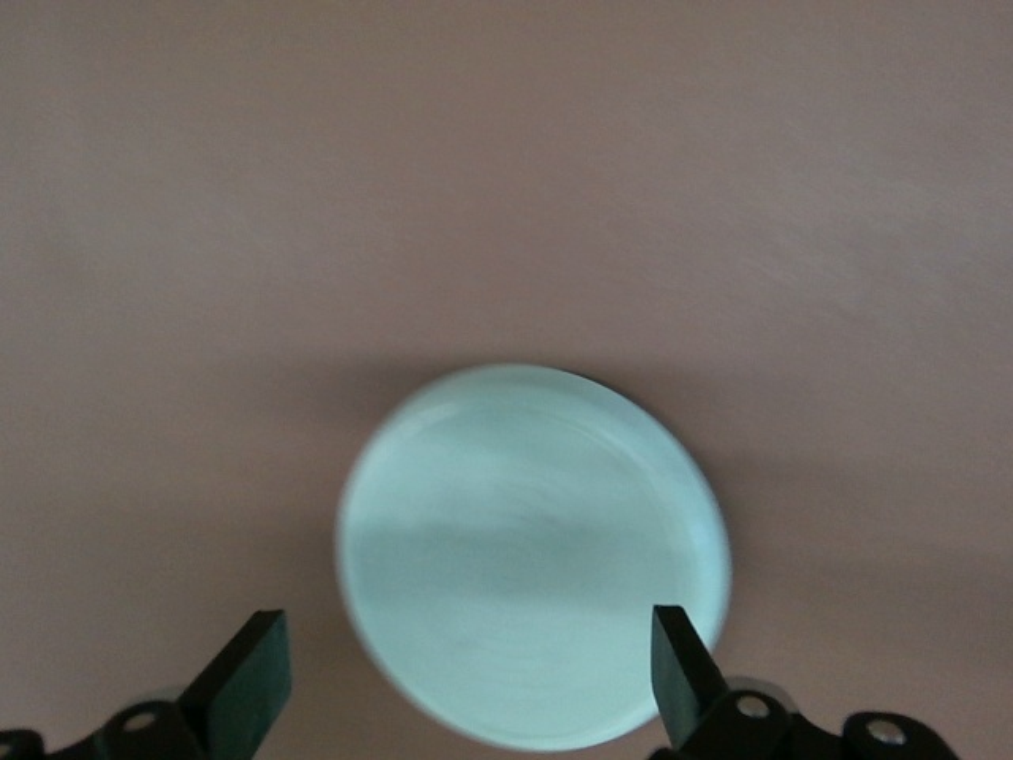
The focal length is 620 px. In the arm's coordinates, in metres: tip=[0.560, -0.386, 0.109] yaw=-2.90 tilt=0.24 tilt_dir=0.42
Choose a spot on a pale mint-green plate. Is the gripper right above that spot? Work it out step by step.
Pale mint-green plate: pixel (523, 513)
Going straight down, the gripper lands at: (546, 497)
Gap right in the image ≈ -0.010 m
Gap up in the image ≈ -0.009 m
Image right, in the arm's axes = (cos(yaw), sin(yaw)) = (cos(-2.90), sin(-2.90)) = (-0.971, -0.239)
Image up, in the arm's axes = (-sin(yaw), cos(yaw)) = (0.239, -0.971)
Move = gap right · image right + gap up · image up = -0.010 · (-0.971, -0.239) + (-0.009) · (0.239, -0.971) = (0.008, 0.011) m
Goal = tip + move = (0.560, -0.386) + (0.008, 0.011) = (0.568, -0.375) m
Distance to move = √(0.008² + 0.011²) = 0.014 m
Lined up (within 0.02 m)? 0.014 < 0.02, so yes
